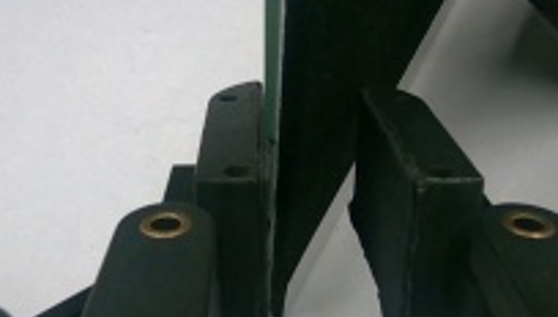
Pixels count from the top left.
Which would the camera see as farther away: point (x=556, y=244) or point (x=203, y=42)? Answer: point (x=203, y=42)
Range to point (x=332, y=233)? A rough figure will do. Answer: 0.16 m
How far into the scene is point (x=512, y=236), counting from the camera? A rough figure will do. Answer: 0.07 m
How much farther from the camera is point (x=116, y=61) than point (x=272, y=127)? A rough figure will do. Answer: 0.11 m
How long would a straight line from point (x=556, y=244) to point (x=4, y=132) be? A rough figure will do. Answer: 0.18 m
